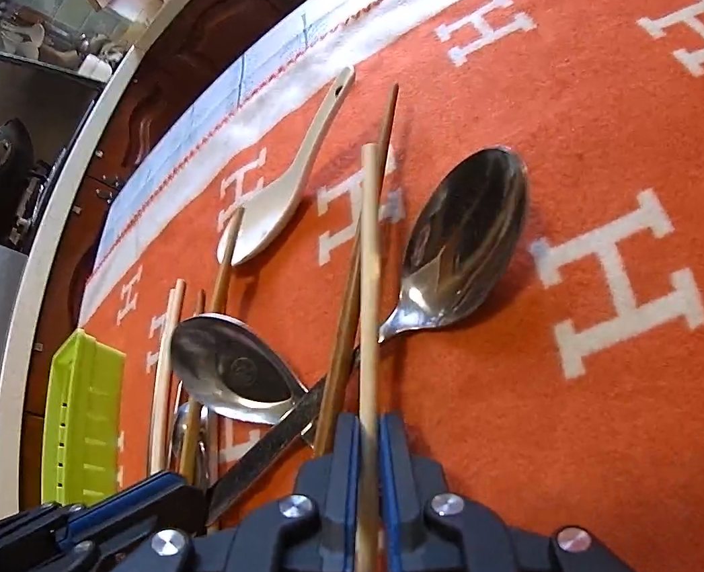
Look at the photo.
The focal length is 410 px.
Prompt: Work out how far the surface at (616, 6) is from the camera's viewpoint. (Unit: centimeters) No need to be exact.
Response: About 12 centimeters.

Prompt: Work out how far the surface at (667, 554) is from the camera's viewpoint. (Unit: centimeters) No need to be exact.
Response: About 6 centimeters.

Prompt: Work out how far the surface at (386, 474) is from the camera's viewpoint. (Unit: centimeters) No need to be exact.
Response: About 9 centimeters.

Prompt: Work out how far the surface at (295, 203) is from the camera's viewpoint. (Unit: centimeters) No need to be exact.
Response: About 20 centimeters.

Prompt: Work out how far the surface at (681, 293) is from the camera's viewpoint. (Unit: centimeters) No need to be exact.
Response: About 9 centimeters.

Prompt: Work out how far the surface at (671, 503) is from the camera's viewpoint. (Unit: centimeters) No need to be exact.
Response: About 7 centimeters.

